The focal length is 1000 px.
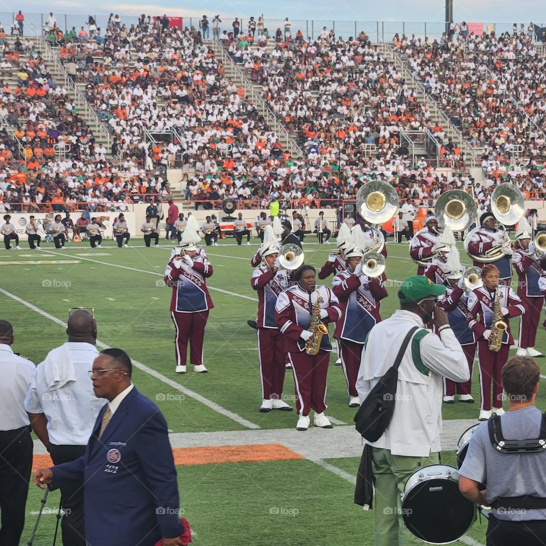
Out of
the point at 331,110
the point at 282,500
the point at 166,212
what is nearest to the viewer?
the point at 282,500

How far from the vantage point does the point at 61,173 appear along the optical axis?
40.9 metres

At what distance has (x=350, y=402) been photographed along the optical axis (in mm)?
11438

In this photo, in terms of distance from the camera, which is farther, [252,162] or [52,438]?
[252,162]

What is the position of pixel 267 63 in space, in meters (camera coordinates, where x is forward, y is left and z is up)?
(53.62, 0.32, 11.25)

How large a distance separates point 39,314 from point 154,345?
4045 mm

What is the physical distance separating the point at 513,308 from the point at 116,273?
16533 mm

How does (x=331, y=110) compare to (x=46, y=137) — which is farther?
(x=331, y=110)

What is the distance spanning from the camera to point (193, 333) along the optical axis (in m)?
13.4

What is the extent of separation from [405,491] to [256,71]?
161 feet

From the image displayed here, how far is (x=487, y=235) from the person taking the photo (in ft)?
47.9

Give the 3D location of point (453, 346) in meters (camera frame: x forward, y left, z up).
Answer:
(5.84, -1.05, -0.43)

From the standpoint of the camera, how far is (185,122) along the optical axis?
4666cm

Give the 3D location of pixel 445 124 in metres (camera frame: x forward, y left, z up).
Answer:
(51.84, -8.96, 7.69)

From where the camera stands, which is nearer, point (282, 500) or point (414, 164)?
point (282, 500)

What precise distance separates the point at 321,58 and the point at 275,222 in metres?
42.3

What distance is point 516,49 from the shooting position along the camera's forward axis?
192 feet

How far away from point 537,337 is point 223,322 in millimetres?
5461

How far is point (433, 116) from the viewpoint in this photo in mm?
52531

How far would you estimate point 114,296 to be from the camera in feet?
70.2

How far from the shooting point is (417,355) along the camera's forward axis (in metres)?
5.85

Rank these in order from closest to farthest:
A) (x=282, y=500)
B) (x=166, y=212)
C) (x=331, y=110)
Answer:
(x=282, y=500), (x=166, y=212), (x=331, y=110)

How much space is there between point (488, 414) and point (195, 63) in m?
42.8
